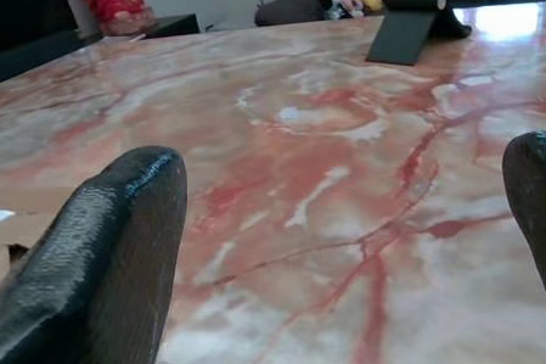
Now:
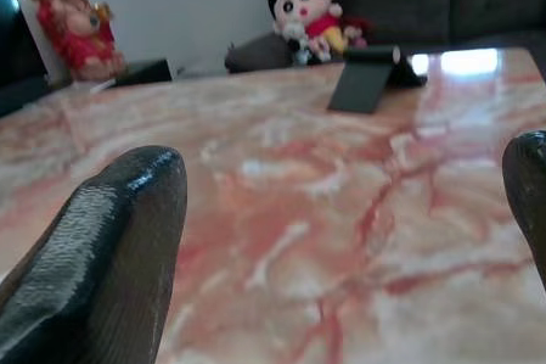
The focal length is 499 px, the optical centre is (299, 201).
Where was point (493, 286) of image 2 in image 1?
hidden
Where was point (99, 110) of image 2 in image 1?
[132, 59]
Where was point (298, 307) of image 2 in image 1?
[340, 246]
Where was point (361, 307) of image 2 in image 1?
[405, 248]
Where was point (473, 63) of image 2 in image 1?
[520, 16]
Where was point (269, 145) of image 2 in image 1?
[306, 93]
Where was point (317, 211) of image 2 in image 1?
[358, 156]
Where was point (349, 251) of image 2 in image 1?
[391, 195]
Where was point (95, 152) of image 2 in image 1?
[130, 98]
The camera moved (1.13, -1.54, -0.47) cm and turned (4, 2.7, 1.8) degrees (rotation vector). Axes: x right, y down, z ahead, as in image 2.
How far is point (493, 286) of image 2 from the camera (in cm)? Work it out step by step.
Same point in image 1: hidden, so can't triangulate
Depth by eye ≈ 26.8 cm
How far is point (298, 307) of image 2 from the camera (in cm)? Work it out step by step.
Same point in image 1: (340, 246)
Lens distortion: small
Corrected for the turn = (340, 246) rotated by (-4, -2.7, -1.8) degrees = (319, 280)
Disparity in y = 280 - 307 = -27 px
Pixels from centre = 280 - 201 = 79 px
Depth = (focal length · move down - pixels from centre · move ahead) / disparity = (499 · (-1.54) - 79 · (-0.47)) / (-27) = (-768.46 - (-37.13)) / (-27) = -731.33 / (-27) = 27.1 cm
